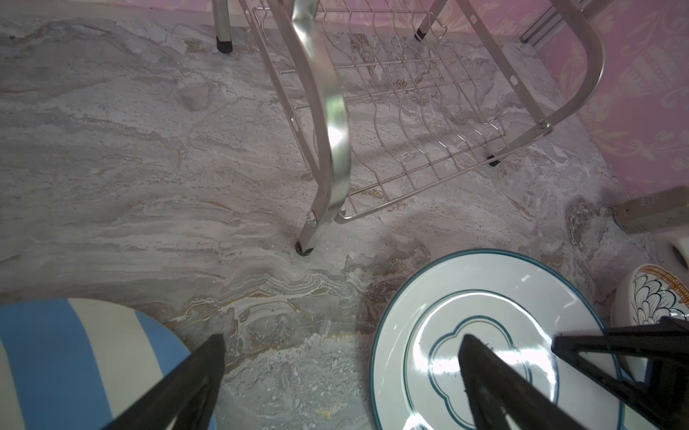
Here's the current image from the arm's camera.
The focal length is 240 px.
- When you look at this photo, can you tell me which of the two, the spot at pixel 90,101 or the spot at pixel 513,413, is positioned farther away from the camera that took it?
- the spot at pixel 90,101
- Work out how far the spot at pixel 190,159 is from the camera's viewpoint. I need it in cm.
- 21.9 cm
- Camera-to-spot at pixel 500,401 range? I need it in cm.
- 7.3 cm
- From where this photo was taken, how far away is the spot at pixel 423,200? I need it in cm.
- 29.5 cm
